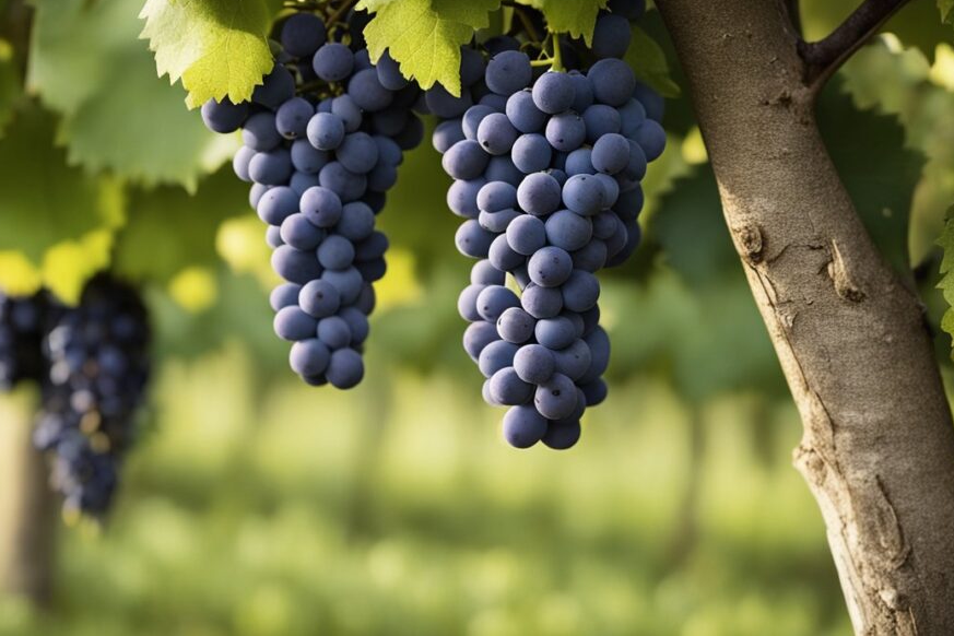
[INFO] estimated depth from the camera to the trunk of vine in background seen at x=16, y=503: 1.820 m
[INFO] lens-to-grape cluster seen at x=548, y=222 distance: 0.872 m
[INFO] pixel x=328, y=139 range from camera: 0.911 m
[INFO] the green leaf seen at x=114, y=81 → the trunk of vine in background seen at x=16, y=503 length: 0.762 m
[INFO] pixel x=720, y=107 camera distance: 0.888 m
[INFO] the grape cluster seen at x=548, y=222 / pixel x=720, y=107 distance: 0.100 m
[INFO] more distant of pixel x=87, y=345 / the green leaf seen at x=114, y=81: Pixel x=87, y=345
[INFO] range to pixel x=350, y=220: 0.933 m
